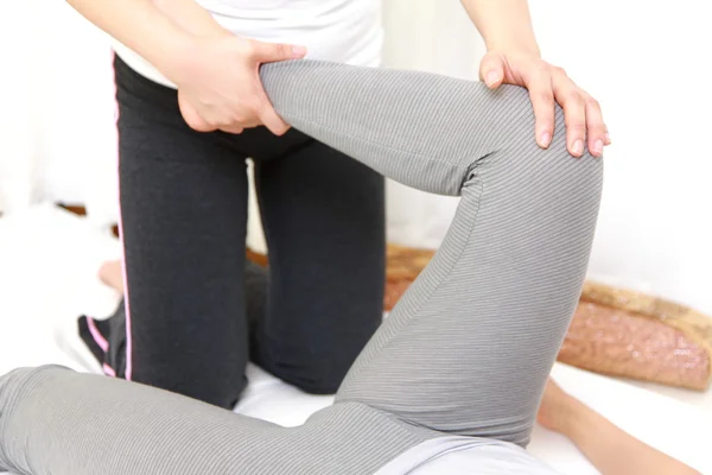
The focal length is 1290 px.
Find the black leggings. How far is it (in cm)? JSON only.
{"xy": [214, 258], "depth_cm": 189.7}
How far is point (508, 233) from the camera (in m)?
1.48
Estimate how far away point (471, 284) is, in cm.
149.4
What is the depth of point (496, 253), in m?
1.48
